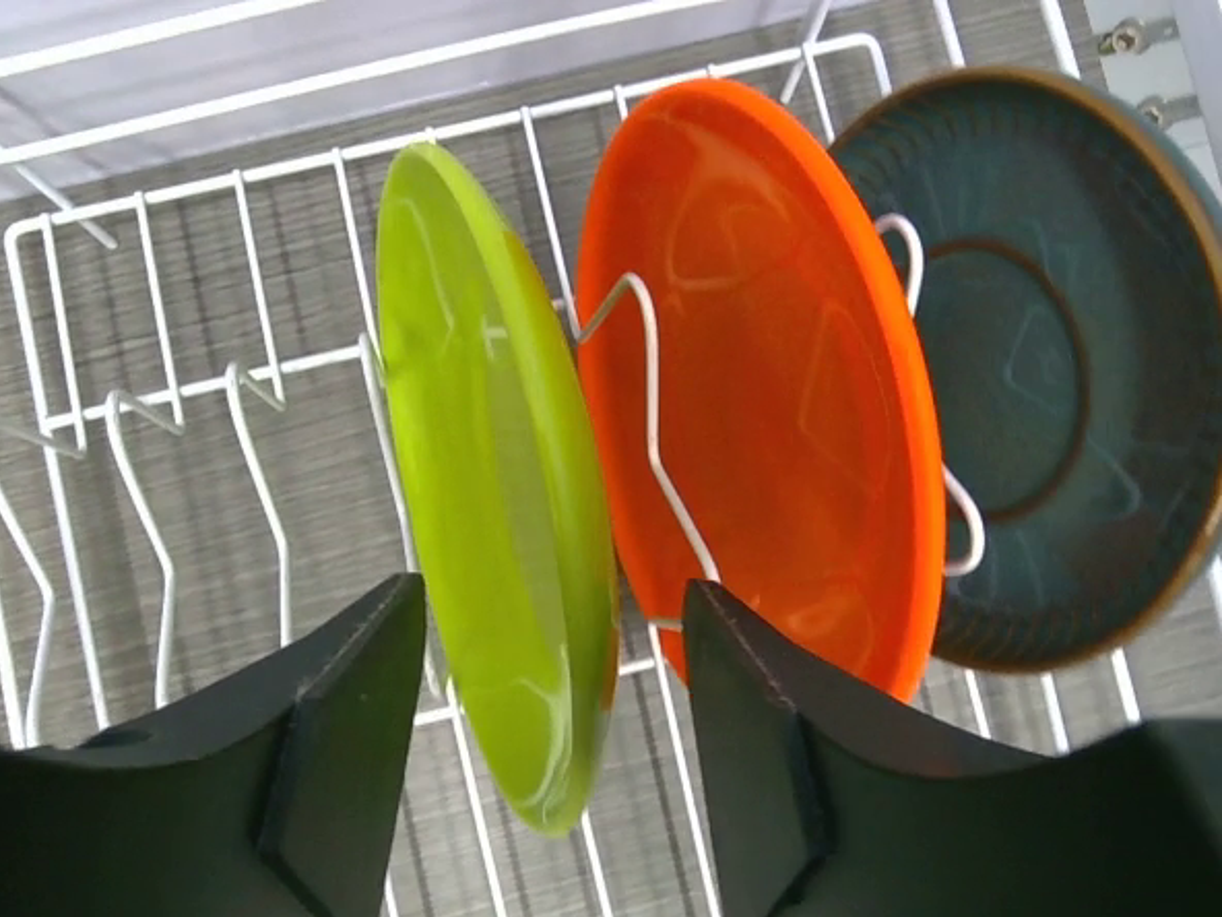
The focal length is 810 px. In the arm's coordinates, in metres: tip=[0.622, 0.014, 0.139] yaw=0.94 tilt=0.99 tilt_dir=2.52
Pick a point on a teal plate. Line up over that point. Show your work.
Teal plate: pixel (1026, 372)
Going straight down, the gripper lands at: (549, 592)
Offset right in the picture ≈ 0.103 m
Offset up in the picture ≈ 0.048 m
Picture right, in the arm's axes = (cos(yaw), sin(yaw)) = (cos(0.94), sin(0.94)) = (0.590, 0.808)
Picture up, in the arm's axes = (-sin(yaw), cos(yaw)) = (-0.808, 0.590)
Move = offset right · picture right + offset up · picture up = 0.103 · (0.590, 0.808) + 0.048 · (-0.808, 0.590) = (0.022, 0.112) m
Goal = tip + move = (0.622, 0.014) + (0.022, 0.112) = (0.644, 0.126) m
Distance to move = √(0.022² + 0.112²) = 0.114 m
Already lined up (within 0.02 m)? 0.114 ≥ 0.02, so no
